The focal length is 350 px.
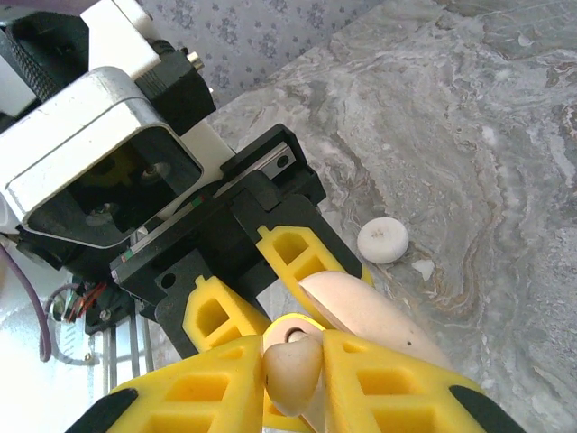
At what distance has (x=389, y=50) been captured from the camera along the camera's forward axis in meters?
0.575

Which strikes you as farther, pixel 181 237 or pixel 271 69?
pixel 271 69

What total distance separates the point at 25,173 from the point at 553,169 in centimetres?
40.0

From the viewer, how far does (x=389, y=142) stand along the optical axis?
1.453 feet

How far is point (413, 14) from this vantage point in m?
0.613

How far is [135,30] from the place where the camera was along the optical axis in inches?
3.76

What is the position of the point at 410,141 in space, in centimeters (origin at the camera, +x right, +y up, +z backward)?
(14.7, 9.1, -42.8)

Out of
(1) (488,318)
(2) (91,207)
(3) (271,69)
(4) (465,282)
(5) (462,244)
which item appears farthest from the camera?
(3) (271,69)

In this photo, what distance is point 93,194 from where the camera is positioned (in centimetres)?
9.6

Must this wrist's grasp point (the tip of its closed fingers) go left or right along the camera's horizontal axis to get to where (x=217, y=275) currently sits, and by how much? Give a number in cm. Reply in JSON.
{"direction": "left", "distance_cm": 2.9}

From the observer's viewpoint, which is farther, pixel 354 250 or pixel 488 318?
pixel 354 250

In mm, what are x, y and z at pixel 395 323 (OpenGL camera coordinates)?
(27, -28, -90)

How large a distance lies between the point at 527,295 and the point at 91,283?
19.88 inches

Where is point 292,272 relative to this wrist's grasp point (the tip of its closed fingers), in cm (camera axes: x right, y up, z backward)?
(0.0, 1.6, -2.9)

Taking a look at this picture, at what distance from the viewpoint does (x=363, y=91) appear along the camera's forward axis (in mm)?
533

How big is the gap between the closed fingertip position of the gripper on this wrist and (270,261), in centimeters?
4.0

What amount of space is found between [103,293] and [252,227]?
42.1 centimetres

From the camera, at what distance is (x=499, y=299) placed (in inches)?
11.05

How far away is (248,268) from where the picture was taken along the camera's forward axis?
0.538ft

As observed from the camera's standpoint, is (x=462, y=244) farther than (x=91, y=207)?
Yes

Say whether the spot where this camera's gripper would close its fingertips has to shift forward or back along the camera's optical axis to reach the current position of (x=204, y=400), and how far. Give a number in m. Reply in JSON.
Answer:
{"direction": "back", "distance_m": 0.020}

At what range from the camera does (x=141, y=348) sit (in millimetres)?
403

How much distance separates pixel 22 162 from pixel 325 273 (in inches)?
3.25

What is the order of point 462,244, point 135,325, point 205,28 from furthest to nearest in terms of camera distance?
point 205,28, point 135,325, point 462,244

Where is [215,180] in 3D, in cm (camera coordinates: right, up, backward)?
(-3.2, 1.5, -15.0)

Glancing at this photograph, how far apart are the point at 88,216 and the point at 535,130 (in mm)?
420
